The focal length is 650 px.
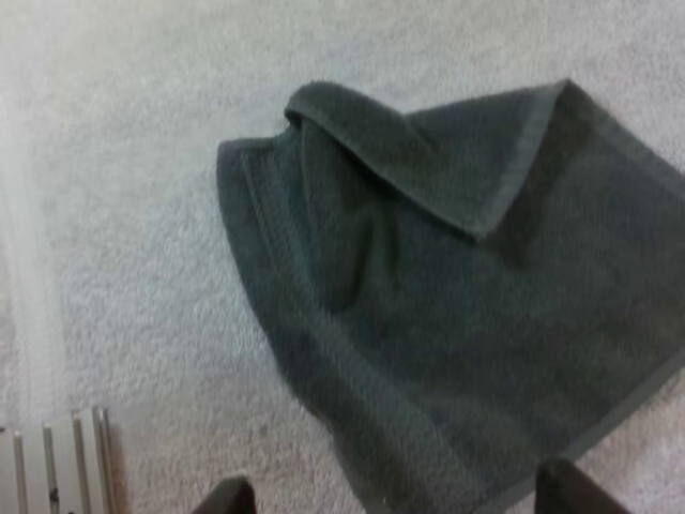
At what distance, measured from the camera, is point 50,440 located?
0.29 meters

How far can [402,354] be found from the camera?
0.900 ft

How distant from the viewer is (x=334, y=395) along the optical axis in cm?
27.7

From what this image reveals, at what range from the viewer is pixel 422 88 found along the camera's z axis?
327 millimetres

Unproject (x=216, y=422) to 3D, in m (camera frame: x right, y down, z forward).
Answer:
(-0.062, 0.069, 0.292)

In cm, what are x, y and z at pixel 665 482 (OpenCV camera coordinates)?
(13.3, 9.2, 28.2)

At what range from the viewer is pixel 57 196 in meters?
0.31

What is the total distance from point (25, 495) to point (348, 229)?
0.18 meters

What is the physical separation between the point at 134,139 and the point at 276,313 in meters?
0.11

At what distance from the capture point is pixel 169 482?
0.29 m

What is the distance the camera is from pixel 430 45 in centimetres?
33.0

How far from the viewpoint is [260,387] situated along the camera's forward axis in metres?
0.29

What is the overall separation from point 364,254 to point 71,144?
0.495 feet

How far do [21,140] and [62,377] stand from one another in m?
0.12

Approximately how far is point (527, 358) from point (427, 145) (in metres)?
0.11

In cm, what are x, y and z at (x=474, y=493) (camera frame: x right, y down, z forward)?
(3.9, 7.3, 21.4)

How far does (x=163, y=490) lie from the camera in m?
0.29

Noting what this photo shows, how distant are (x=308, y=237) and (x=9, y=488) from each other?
0.17m
